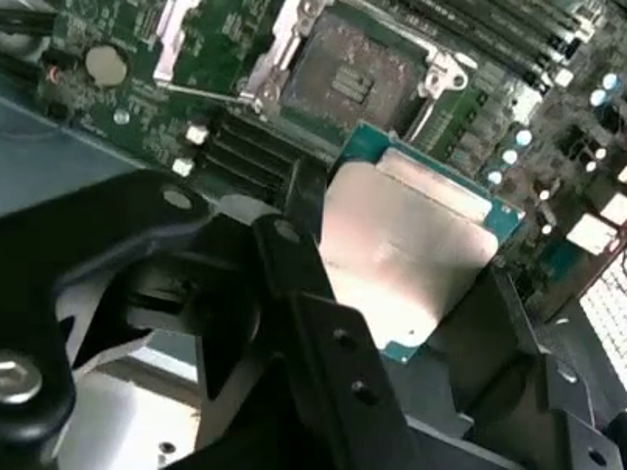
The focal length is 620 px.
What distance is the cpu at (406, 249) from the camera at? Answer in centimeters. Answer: The cpu at (406, 249) sits about 14.4 cm away.
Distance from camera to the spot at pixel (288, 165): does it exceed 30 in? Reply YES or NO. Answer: NO
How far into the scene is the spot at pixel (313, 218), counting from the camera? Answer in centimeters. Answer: Close to 12.6 cm.
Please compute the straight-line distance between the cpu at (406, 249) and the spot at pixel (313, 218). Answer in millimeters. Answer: About 29 mm, straight-line.
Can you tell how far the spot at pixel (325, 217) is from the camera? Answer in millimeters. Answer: 141 mm or so.
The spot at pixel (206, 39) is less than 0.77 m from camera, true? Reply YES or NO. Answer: YES
